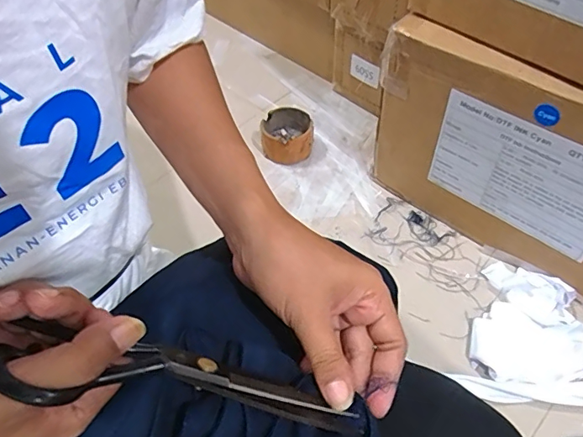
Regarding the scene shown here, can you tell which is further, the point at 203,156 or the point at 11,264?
the point at 203,156

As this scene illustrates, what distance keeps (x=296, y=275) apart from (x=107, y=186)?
0.438ft

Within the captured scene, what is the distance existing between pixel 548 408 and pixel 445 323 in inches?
5.38

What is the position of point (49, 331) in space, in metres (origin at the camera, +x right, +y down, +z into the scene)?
(-0.143, 0.067, 0.286)

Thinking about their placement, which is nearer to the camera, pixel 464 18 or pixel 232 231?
pixel 232 231

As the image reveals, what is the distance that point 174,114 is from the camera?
39.1 centimetres

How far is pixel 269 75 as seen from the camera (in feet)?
2.997

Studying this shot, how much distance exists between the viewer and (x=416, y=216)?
0.696 meters

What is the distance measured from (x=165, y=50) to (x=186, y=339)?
22.9cm

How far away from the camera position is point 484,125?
546mm

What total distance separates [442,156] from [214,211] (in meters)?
0.357

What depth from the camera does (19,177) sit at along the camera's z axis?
253 mm

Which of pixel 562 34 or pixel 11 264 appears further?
pixel 562 34

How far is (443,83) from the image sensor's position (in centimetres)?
54.8

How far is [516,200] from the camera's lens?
1.898ft

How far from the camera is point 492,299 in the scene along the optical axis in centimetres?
61.2

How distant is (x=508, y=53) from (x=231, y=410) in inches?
17.15

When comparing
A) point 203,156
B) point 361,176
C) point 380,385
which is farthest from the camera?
point 361,176

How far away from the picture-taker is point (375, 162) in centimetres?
72.5

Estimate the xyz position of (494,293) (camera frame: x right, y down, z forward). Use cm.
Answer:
(25.7, 9.5, 61.5)

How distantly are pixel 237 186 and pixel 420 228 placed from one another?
1.332 ft

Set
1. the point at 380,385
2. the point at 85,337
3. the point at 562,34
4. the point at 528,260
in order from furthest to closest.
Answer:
the point at 528,260
the point at 562,34
the point at 380,385
the point at 85,337

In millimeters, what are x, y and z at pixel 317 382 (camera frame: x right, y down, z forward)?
(17, 107, 315)
